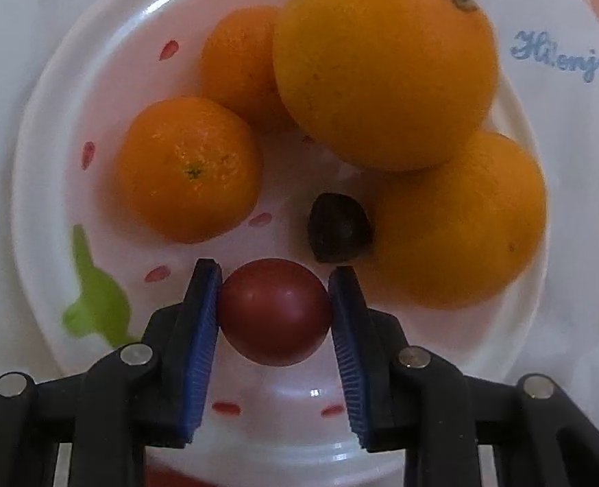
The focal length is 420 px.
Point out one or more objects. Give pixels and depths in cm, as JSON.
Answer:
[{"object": "plate", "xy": [51, 169], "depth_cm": 10.7}, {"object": "red tomato", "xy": [274, 321], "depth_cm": 10.9}]

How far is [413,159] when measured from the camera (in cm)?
10.7

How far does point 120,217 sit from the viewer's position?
5.00 inches

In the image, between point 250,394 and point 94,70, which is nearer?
point 94,70

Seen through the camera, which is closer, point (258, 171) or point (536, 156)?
point (258, 171)

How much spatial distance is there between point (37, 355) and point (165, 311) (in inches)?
2.32

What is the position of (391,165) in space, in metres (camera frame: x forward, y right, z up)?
(0.111, 0.025, 0.021)

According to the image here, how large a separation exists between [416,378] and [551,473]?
3.3cm

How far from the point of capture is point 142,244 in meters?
0.132

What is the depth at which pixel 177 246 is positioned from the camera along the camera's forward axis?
13.8cm

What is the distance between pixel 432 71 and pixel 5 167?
0.418 feet

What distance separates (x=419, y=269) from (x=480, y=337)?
0.189 feet

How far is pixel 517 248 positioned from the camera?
121 mm

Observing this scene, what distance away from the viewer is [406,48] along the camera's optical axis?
8.3 cm

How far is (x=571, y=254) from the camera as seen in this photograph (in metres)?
0.183

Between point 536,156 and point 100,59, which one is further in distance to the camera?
point 536,156

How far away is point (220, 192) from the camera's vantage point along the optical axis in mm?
111

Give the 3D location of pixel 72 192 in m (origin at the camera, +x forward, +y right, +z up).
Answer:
(0.114, -0.068, 0.013)
